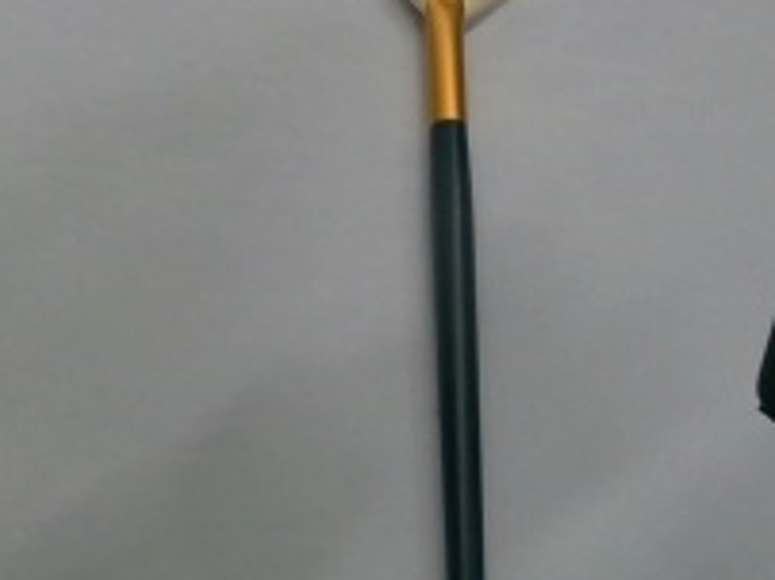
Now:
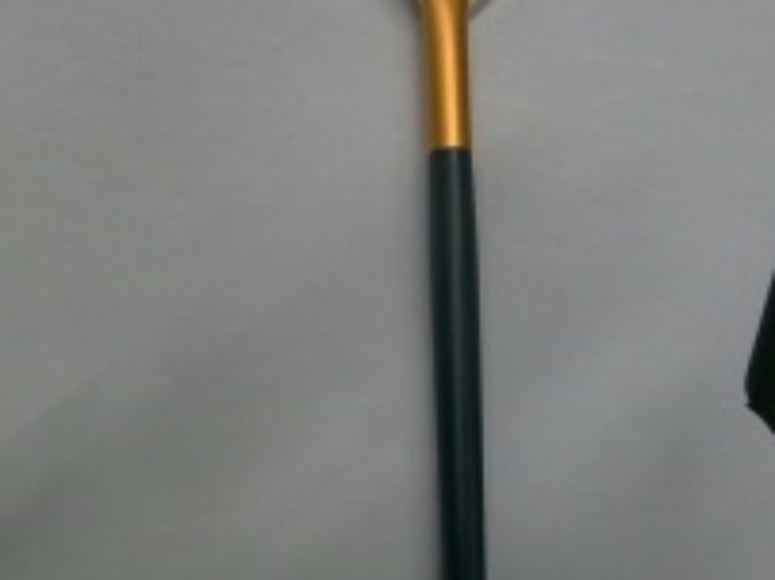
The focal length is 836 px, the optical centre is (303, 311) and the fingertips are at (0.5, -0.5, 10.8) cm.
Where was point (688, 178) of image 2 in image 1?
[676, 168]
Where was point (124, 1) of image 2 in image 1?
[169, 12]
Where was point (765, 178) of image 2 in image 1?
[754, 174]
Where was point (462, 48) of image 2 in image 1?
[459, 51]
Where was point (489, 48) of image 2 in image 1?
[484, 54]
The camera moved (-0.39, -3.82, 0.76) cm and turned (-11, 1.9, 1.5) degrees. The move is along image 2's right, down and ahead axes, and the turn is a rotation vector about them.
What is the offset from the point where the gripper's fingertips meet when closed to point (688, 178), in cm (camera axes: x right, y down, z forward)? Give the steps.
Same point in image 1: (676, 168)
Lens distortion: small
Without the rotation = (676, 168) rotated by (11, -1.9, -1.5) degrees = (656, -12)
Shift in y = -12 - 178 = -190 px
Pixels from centre = -12 - 311 = -323 px
Depth = (focal length * move down - pixels from centre * move ahead) / shift = (836 * (-3.82) - (-323) * 0.76) / (-190) = (-3193.52 - (-245.48)) / (-190) = -2948.04 / (-190) = 15.5 cm
Right of the camera = (x - centre x) * depth / focal length = (688 - 303) * 15.5 / 836 = 7.1 cm
Down from the camera = (y - centre y) * depth / focal length = (178 - 311) * 15.5 / 836 = -2.5 cm
From the fingertips = (right, down, depth) - fingertips = (7.1, -2.5, 15.5) - (0.5, -0.5, 10.8) = (6.6, -2.0, 4.7) cm
Would the fingertips close on that exact spot? no
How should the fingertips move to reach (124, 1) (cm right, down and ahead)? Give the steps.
Same point in image 1: (169, 12)
Lens distortion: small
Without the rotation = (169, 12) rotated by (11, -1.9, -1.5) degrees = (115, -183)
Shift in y = -183 - 1 = -184 px
Pixels from centre = -183 - 311 = -494 px
Depth = (focal length * move down - pixels from centre * move ahead) / shift = (836 * (-3.82) - (-494) * 0.76) / (-184) = (-3193.52 - (-375.44)) / (-184) = -2818.08 / (-184) = 15.3 cm
Right of the camera = (x - centre x) * depth / focal length = (124 - 303) * 15.3 / 836 = -3.3 cm
Down from the camera = (y - centre y) * depth / focal length = (1 - 311) * 15.3 / 836 = -5.7 cm
From the fingertips = (right, down, depth) - fingertips = (-3.3, -5.7, 15.3) - (0.5, -0.5, 10.8) = (-3.8, -5.2, 4.5) cm
Would the fingertips close on that exact spot? no
